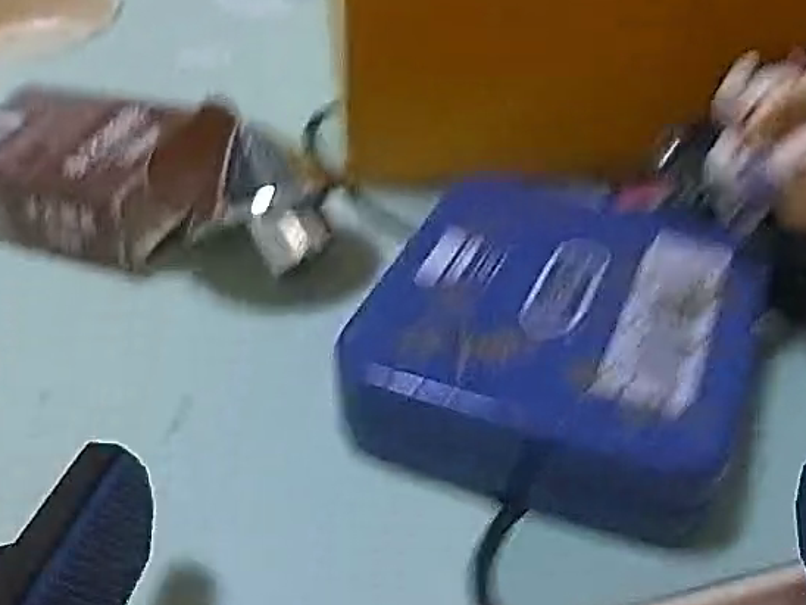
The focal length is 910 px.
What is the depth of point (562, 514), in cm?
13.6
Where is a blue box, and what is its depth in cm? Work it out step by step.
Location: (564, 333)
Opposite edges: (346, 321), (759, 390)
Size in pixels = sqrt((759 - 346)^2 + (390 - 321)^2) = 419 px
Real size: about 6.7 cm
Distance from the camera = focal length * real size / size in pixels = 910 * 6.7 / 419 = 14.6 cm
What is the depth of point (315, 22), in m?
0.29
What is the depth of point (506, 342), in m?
0.14
